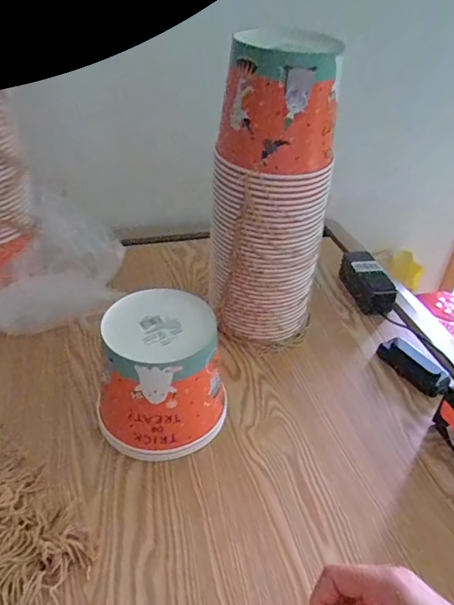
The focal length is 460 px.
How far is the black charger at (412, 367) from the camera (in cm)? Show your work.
Endpoints: (382, 342), (446, 391)
Physical span ≈ 12.0 cm
Span in the image = √((446 - 382)² + (391 - 342)²) = 81 px
Depth = focal length · physical span / span in the image = 460 · 12.0 / 81 = 68.1 cm
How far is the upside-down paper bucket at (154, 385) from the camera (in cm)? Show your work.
Endpoints: (161, 288), (161, 461)
Physical span ≈ 21.1 cm
Span in the image = 461 - 288 = 173 px
Depth = focal length · physical span / span in the image = 460 · 21.1 / 173 = 56.1 cm
